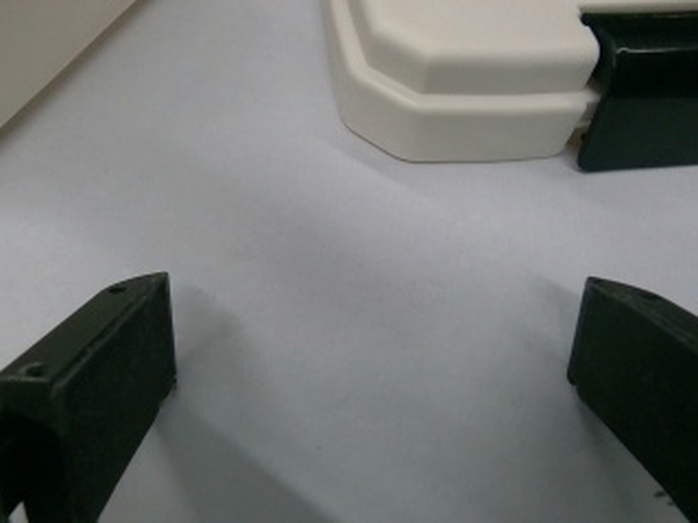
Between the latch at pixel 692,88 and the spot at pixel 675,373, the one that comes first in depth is the spot at pixel 675,373.
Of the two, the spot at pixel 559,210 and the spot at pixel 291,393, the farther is the spot at pixel 559,210.
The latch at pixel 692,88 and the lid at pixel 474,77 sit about 5 centimetres from each other.
